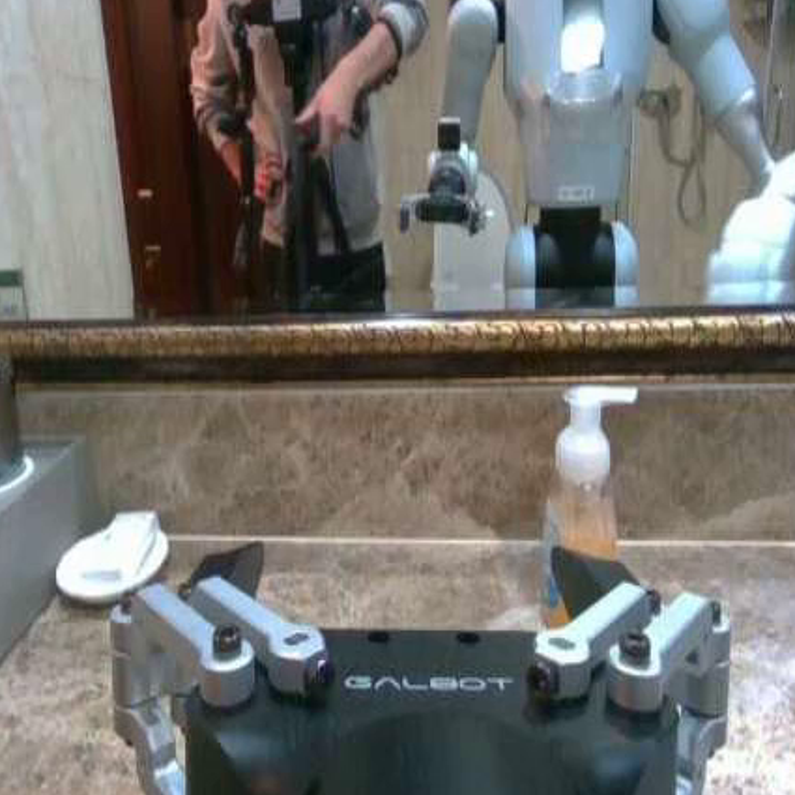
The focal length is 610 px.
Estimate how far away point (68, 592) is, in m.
0.468
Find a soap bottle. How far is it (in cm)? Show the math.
Location: (580, 507)
Opposite edges: (546, 502), (615, 510)
Size in pixels = √((615 − 546)² + (510 − 502)²) = 69 px
Actual size ≈ 4.5 cm
Distance from the camera = focal length × actual size ÷ size in pixels = 610 × 4.5 ÷ 69 = 39.8 cm
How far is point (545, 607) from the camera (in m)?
0.438
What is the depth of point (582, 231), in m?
1.005
